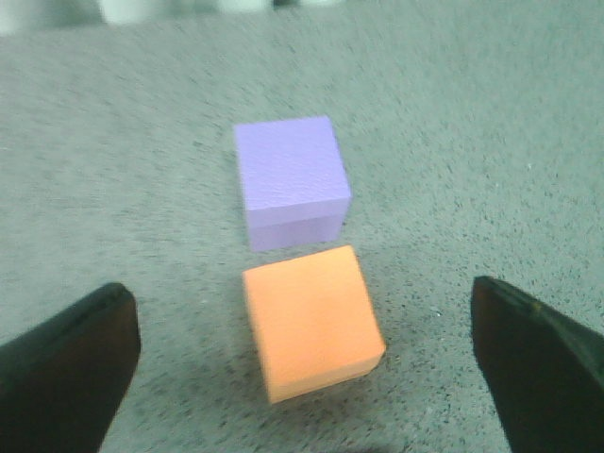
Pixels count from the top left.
Of the surface at (x=27, y=33) and the surface at (x=461, y=436), the camera is closer to the surface at (x=461, y=436).
The picture puts the surface at (x=200, y=228) at a depth of 0.32 m.
From the lens, the surface at (x=117, y=225) is about 0.31 m away.
With the surface at (x=357, y=327) set to zero depth, the surface at (x=68, y=230) sits at 0.08 m.
Straight-line distance, the surface at (x=461, y=436) to the surface at (x=68, y=230): 0.28 m.
The actual distance between the surface at (x=200, y=228) and the surface at (x=357, y=327) is close to 0.14 m.
